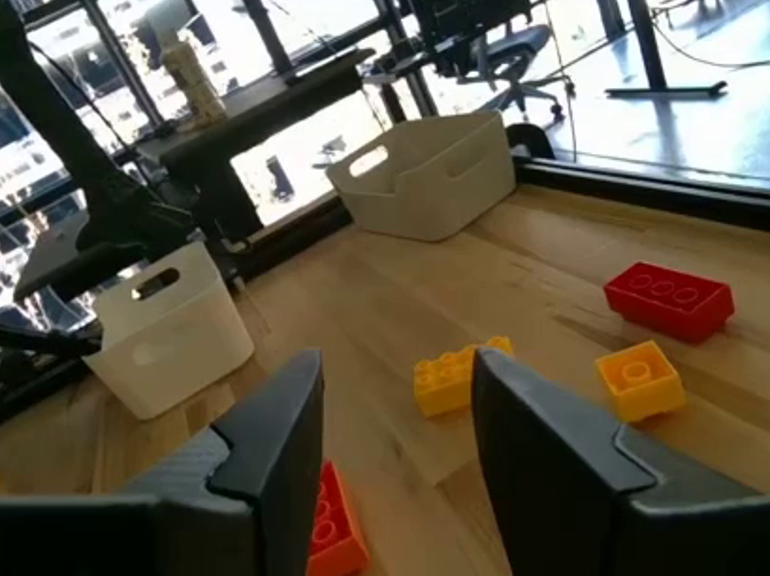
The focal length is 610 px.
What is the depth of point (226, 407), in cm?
50.6
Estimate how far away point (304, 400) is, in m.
0.083
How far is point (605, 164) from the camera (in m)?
0.554
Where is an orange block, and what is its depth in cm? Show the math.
Location: (642, 381)
Endpoints: (610, 393), (674, 370)
Size in pixels = sqrt((674 - 610)^2 + (393 - 370)^2) = 68 px
True size: about 3.2 cm
Distance from the camera = focal length * true size / size in pixels = 610 * 3.2 / 68 = 28.7 cm
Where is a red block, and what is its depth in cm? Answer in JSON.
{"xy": [680, 304], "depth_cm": 33.9}
